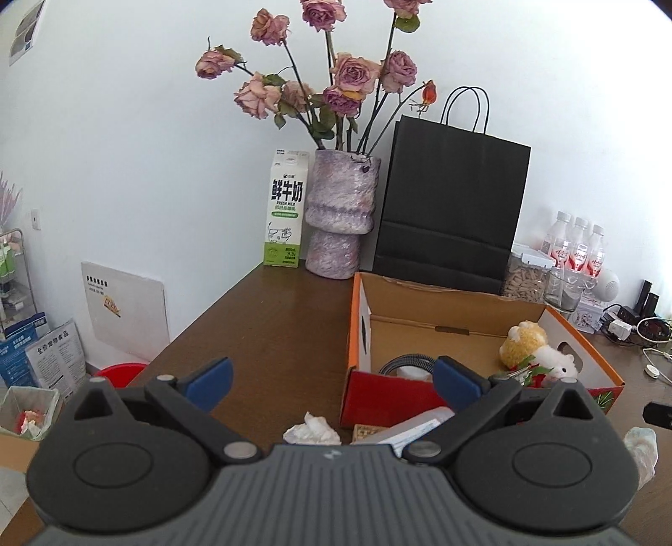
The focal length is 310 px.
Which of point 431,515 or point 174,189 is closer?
point 431,515

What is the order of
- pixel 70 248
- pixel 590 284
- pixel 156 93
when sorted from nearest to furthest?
pixel 590 284 < pixel 156 93 < pixel 70 248

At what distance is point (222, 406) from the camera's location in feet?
0.879

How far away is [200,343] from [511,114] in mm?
728

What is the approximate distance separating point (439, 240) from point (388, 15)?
0.520 m

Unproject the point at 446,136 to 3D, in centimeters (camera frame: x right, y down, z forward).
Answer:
(20.4, -26.1, 49.5)

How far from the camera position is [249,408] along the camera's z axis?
0.275m

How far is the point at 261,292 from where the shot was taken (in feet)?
1.679

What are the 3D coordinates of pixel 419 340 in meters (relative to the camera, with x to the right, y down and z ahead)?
(0.122, 0.084, 0.428)

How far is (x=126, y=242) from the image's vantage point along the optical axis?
0.804m

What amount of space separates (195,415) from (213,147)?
0.740 meters

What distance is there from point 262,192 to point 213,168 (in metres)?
0.144

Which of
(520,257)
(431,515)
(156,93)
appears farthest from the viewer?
(156,93)

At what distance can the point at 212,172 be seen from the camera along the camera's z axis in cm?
69.0

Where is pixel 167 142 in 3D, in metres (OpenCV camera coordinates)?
(-0.434, -0.363, 0.679)

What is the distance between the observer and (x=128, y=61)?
604mm

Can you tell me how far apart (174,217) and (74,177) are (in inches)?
19.77

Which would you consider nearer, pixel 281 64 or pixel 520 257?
pixel 520 257

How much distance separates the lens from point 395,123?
1.721ft

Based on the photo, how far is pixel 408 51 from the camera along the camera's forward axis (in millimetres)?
526

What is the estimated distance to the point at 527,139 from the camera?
0.544 meters

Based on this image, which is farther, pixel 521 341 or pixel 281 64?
pixel 281 64

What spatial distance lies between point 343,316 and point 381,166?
328 mm
